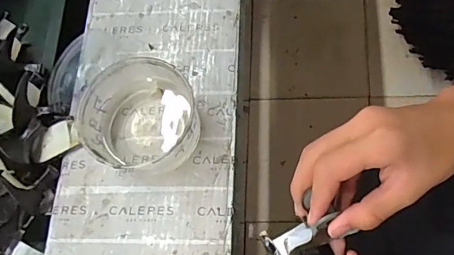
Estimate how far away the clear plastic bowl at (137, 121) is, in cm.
45.4
